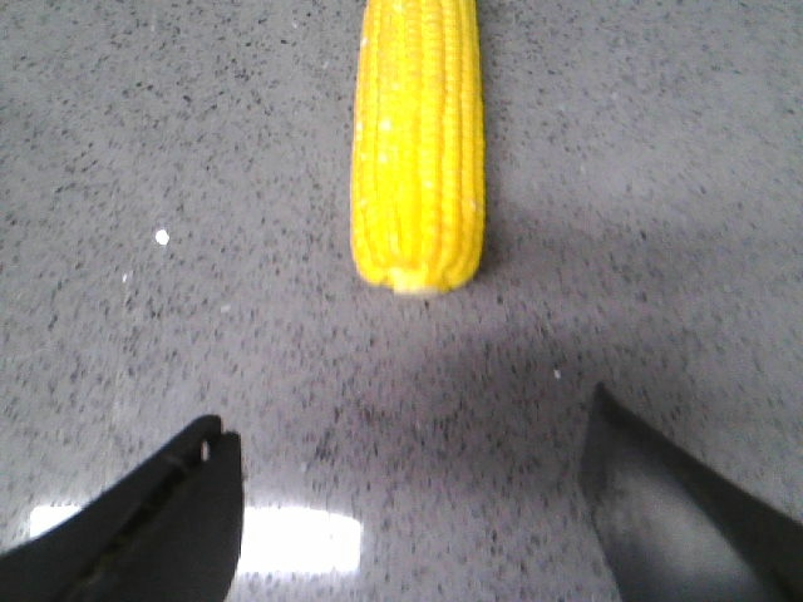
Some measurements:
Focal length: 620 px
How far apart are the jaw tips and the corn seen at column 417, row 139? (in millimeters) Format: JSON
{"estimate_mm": 139}
